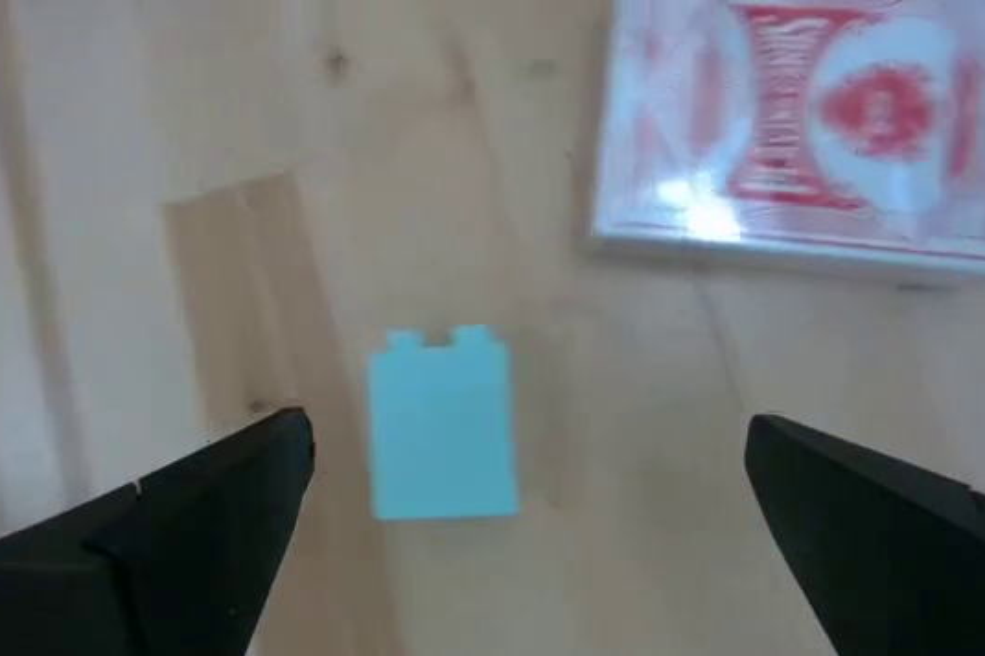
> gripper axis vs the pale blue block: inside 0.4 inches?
No
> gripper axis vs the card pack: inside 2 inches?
No
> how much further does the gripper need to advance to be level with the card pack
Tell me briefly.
Something like 1.6 inches.
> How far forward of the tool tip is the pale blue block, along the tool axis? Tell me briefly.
1.0 inches more.
